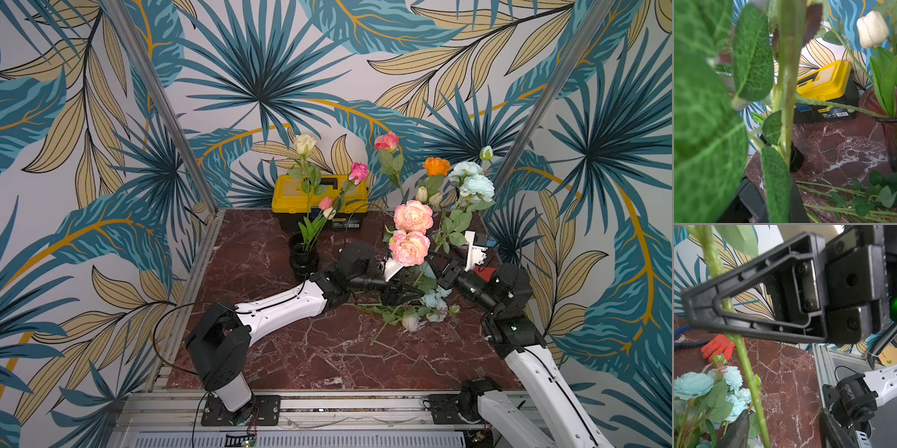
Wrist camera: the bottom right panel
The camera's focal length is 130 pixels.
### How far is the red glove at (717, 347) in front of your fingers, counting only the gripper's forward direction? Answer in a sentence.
Counting only the direction the gripper points, the red glove at (717, 347) is ahead of the jaw tips by 33.6 cm.

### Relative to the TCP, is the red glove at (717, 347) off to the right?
nope

